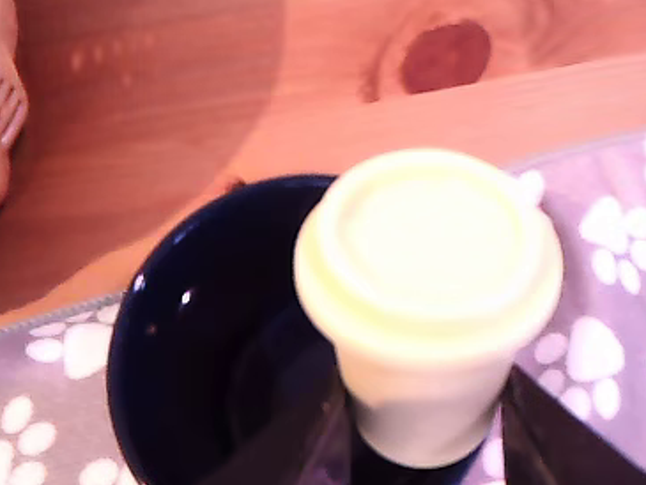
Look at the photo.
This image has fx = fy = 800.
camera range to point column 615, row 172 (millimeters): 277
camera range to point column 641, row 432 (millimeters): 242
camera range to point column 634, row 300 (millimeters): 254
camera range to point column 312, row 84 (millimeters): 304
